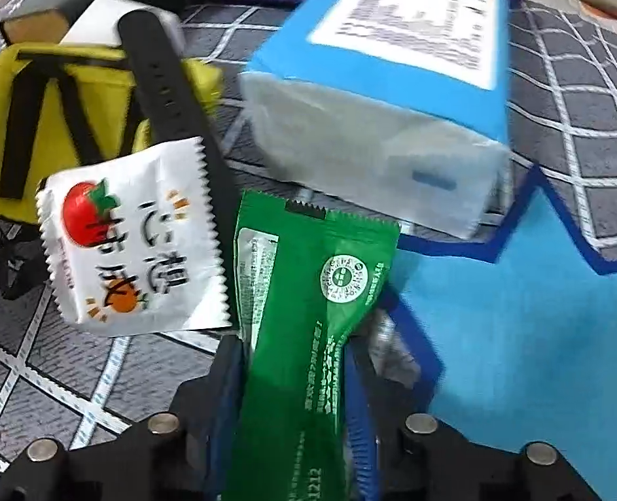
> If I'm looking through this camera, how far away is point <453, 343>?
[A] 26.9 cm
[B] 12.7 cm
B
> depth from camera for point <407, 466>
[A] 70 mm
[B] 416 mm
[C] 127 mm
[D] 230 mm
A
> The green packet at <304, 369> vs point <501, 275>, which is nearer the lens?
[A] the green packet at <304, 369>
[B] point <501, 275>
A
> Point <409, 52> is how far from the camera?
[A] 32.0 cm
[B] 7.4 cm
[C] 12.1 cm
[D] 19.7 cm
C
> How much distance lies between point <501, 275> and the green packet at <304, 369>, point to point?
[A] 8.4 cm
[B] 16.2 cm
A
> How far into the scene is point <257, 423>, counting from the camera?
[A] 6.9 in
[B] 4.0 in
B
